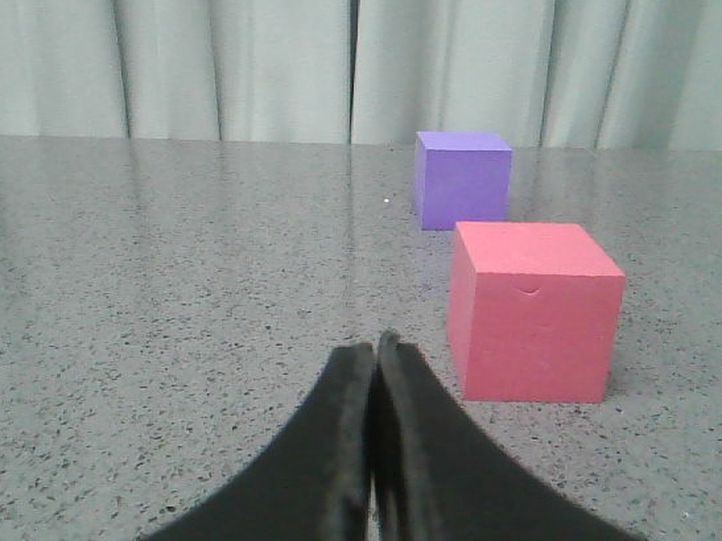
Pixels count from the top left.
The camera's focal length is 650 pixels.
> Which has more distance from the camera: the point at x=357, y=327 or the point at x=477, y=498?
A: the point at x=357, y=327
B: the point at x=477, y=498
A
> Quick one: the point at x=650, y=533 or the point at x=353, y=539, which is farther out from the camera?
A: the point at x=650, y=533
B: the point at x=353, y=539
A
> Depth ordering question: the point at x=149, y=466 in front of the point at x=335, y=463 relative to the camera?
A: No
B: Yes
A
> What's the depth to the point at x=17, y=273?
A: 981 mm
B: 613 mm
C: 239 mm
D: 383 mm
D
